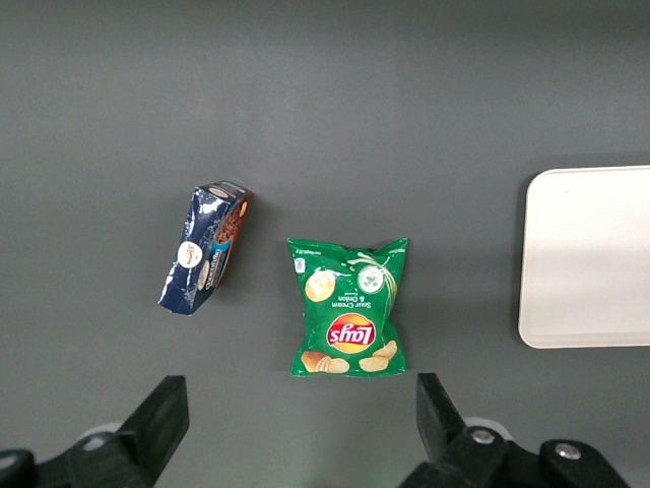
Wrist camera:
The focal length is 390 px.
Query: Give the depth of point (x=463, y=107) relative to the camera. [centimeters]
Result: Estimated at 52cm.
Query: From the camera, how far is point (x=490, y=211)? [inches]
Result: 21in or so.
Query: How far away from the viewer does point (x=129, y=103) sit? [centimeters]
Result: Roughly 52cm.
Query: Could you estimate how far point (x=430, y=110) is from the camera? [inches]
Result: The camera is 20in from point (x=430, y=110).
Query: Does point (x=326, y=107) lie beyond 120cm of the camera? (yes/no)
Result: No
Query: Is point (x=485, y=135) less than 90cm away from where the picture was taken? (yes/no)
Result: Yes
